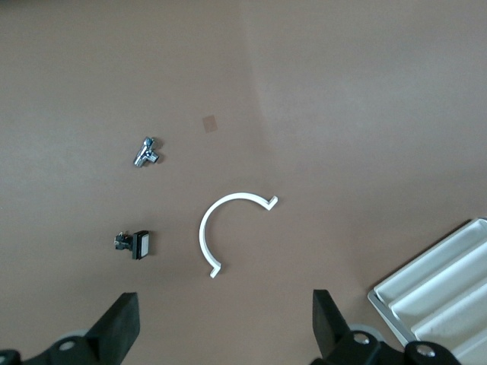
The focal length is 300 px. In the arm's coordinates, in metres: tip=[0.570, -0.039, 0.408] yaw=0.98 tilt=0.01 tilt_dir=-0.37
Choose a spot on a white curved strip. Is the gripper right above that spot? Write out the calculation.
White curved strip: at (254, 198)
Going straight down, the gripper lands at: (240, 198)
Error right in the image ≈ 0.027 m
Error up in the image ≈ 0.001 m
Image right, in the arm's axes = (cos(yaw), sin(yaw)) = (cos(0.98), sin(0.98)) = (0.557, 0.830)
Image up, in the arm's axes = (-sin(yaw), cos(yaw)) = (-0.830, 0.557)
Move = error right × image right + error up × image up = 0.027 × (0.557, 0.830) + 0.001 × (-0.830, 0.557) = (0.014, 0.023) m
Target = tip + move = (0.570, -0.039) + (0.014, 0.023) = (0.584, -0.016) m
Distance to move = √(0.014² + 0.023²) = 0.027 m
Lined up (within 0.02 m)? 0.027 ≥ 0.02, so no
